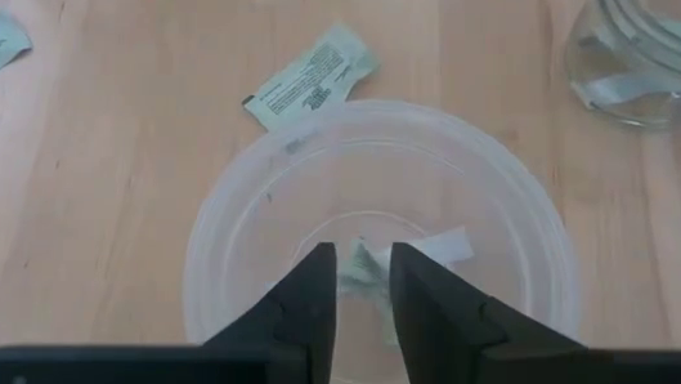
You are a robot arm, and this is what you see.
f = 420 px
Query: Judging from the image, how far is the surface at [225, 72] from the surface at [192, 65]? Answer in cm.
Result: approx. 1.8 cm
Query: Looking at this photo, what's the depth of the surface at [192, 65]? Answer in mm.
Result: approx. 205 mm
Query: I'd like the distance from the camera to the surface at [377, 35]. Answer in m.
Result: approx. 0.206 m
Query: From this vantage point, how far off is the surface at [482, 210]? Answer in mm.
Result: approx. 141 mm
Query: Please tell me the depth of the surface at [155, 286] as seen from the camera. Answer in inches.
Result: approx. 6.6 in
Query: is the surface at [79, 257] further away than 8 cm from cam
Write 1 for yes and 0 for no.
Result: 1
